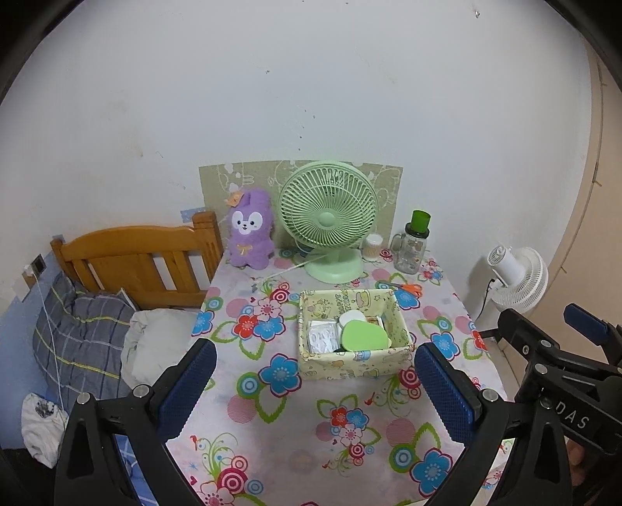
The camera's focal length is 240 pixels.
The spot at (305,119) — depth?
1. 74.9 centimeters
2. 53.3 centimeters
2
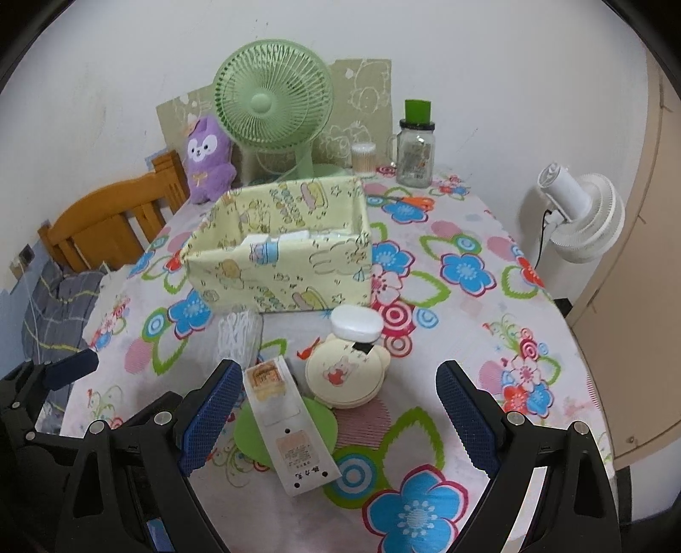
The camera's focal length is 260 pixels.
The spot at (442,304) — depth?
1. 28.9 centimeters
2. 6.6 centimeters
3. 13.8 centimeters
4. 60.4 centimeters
1
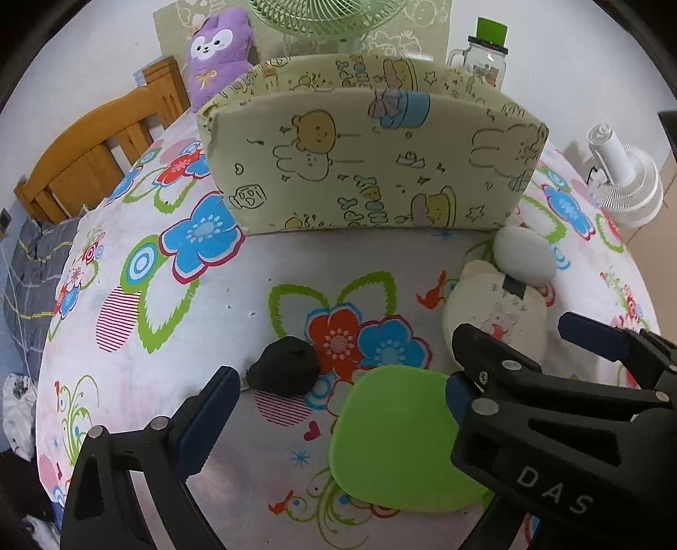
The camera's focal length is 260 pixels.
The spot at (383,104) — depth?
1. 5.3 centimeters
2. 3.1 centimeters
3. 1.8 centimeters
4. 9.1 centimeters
4
